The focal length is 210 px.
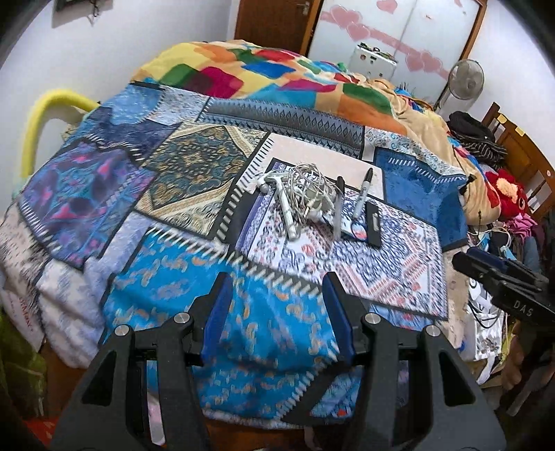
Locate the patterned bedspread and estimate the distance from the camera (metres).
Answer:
(173, 180), 0.270 metres

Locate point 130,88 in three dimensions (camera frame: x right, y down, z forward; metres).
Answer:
(-0.438, -0.402, 0.425)

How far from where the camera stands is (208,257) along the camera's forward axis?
21.6 cm

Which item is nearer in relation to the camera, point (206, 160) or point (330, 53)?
point (206, 160)

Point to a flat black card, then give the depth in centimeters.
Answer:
(374, 228), 27.3 centimeters

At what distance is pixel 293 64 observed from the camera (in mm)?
629

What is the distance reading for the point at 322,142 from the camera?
0.44 meters

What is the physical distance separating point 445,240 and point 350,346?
1.256ft

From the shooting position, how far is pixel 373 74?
124.4 centimetres

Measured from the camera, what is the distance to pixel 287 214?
0.26 meters

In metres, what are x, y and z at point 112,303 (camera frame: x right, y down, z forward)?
(-0.173, 0.083, 0.162)

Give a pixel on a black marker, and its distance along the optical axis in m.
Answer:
(363, 193), 0.302 m

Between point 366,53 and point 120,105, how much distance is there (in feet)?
5.45

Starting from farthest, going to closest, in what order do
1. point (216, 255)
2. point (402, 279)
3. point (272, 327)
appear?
point (402, 279)
point (216, 255)
point (272, 327)

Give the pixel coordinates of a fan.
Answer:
[465,81]

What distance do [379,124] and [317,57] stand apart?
1.70 m

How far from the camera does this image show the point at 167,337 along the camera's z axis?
0.06 m

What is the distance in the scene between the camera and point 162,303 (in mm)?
178

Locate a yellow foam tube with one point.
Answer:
[37, 115]

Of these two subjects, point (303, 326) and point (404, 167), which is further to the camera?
point (404, 167)

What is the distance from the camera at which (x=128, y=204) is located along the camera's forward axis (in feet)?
0.77

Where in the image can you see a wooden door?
[273,20]

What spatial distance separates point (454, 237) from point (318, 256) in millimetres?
284
